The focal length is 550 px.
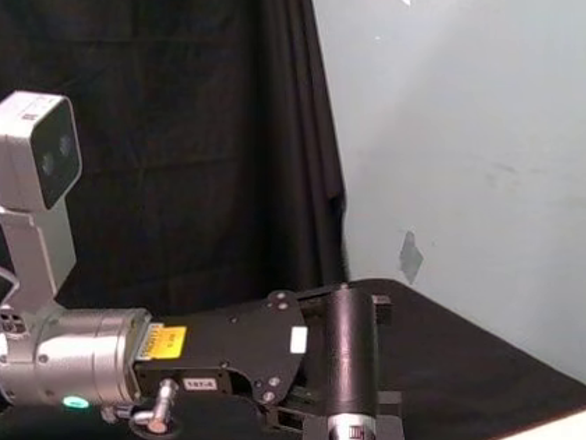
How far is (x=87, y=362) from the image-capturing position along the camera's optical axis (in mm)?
304

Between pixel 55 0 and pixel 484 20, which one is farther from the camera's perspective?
pixel 55 0

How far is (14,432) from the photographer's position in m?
0.506

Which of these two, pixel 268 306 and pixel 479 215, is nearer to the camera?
pixel 268 306

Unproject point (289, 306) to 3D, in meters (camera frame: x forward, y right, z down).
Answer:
(0.330, -0.002, 0.052)

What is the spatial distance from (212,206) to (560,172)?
595mm

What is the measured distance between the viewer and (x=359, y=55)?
804 mm

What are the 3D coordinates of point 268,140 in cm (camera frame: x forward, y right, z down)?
(95.1, -4.0, -13.4)

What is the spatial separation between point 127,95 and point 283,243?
346mm

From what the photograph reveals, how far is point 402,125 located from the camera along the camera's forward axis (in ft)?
2.330

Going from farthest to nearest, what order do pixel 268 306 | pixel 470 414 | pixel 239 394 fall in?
1. pixel 470 414
2. pixel 268 306
3. pixel 239 394

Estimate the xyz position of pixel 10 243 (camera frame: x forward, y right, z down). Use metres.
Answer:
(0.266, -0.133, 0.012)

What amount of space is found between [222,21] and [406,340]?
1.943 feet

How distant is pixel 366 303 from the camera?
169 millimetres

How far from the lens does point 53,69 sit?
81.5 cm

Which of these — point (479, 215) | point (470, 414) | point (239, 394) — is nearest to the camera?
point (239, 394)

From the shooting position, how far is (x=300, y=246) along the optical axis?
3.090ft

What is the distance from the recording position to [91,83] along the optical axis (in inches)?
32.93

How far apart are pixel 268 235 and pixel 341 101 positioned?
0.261 m

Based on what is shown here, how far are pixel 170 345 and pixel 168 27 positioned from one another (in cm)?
67.4

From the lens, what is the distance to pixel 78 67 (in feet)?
2.716

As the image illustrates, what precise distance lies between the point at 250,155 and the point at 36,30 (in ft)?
1.162

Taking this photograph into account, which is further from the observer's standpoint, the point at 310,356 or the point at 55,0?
the point at 55,0
